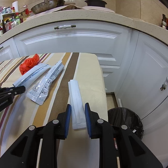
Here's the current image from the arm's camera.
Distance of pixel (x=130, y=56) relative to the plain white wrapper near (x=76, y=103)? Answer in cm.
52.9 centimeters.
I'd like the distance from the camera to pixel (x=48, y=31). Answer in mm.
357 millimeters.
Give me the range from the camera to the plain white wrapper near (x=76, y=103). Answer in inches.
4.9 inches.
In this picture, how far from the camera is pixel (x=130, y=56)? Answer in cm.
46.3 centimeters.
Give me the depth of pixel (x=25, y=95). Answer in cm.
16.2 centimeters.
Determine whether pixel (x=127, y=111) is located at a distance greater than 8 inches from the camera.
Yep.
